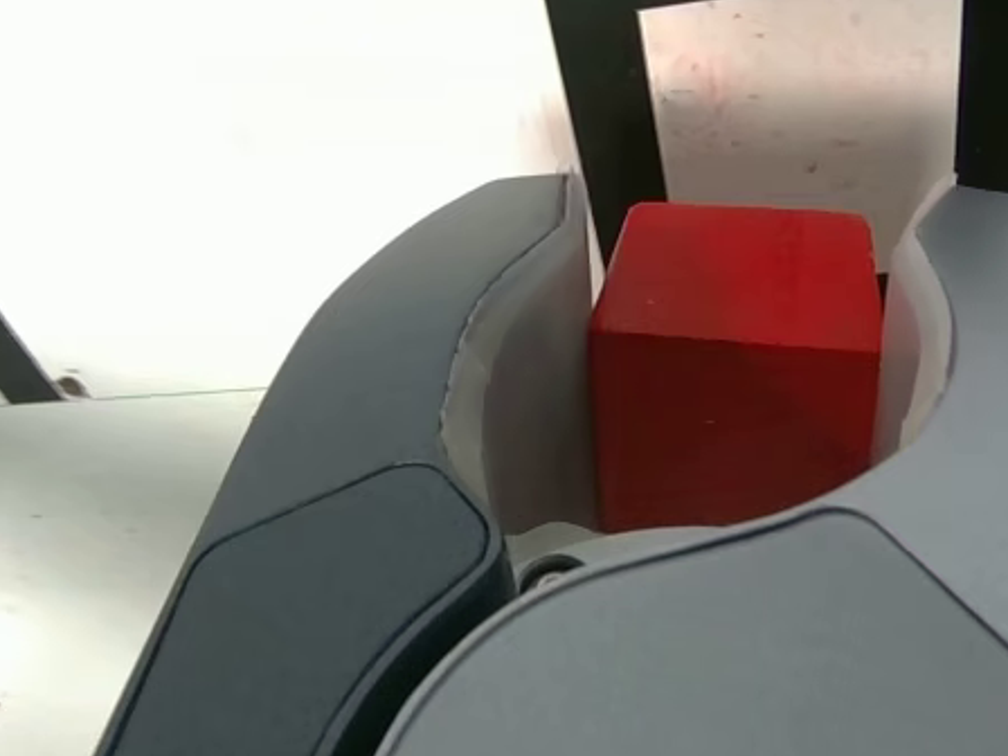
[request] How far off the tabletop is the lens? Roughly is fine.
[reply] About 169 mm
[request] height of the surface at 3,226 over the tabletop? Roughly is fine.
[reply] About 0 mm
